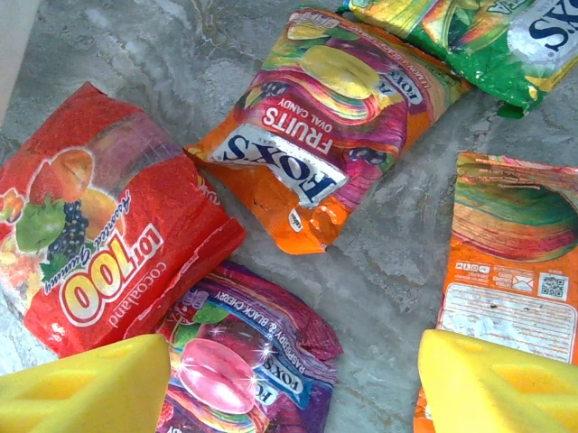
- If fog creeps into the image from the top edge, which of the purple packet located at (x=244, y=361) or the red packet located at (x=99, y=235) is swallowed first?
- The red packet
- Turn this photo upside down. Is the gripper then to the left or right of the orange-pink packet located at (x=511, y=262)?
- Right
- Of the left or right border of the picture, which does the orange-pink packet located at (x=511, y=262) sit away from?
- Left
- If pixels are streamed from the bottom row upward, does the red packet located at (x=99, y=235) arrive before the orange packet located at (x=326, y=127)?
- Yes
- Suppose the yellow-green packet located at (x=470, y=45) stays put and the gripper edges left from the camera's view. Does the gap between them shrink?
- No
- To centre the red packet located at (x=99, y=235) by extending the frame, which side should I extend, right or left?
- Left
